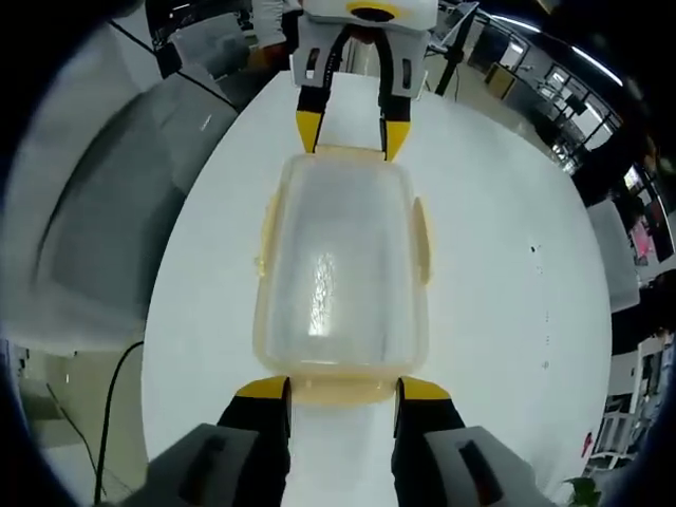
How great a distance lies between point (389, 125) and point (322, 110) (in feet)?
0.187

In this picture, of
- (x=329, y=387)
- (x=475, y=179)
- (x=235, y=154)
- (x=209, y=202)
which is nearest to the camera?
(x=329, y=387)

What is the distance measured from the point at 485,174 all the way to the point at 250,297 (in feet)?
1.516

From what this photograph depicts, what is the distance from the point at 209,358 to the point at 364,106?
1.687 ft

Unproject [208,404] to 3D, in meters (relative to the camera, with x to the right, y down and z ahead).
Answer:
(-0.145, 0.150, 0.183)

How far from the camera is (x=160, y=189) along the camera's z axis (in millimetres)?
246

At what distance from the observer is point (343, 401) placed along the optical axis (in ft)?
0.381

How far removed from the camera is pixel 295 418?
19.2cm

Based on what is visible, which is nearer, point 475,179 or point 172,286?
point 172,286

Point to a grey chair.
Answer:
(95, 232)

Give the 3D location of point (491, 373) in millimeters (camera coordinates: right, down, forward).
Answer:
(205, 140, 223)

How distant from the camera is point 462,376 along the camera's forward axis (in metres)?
0.221

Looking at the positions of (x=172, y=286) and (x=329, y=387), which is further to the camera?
(x=172, y=286)

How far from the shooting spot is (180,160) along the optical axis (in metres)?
0.267

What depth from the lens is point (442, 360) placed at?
0.740ft

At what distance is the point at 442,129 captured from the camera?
1.246ft

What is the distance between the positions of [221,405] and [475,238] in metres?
0.401

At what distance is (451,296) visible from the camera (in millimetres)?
253
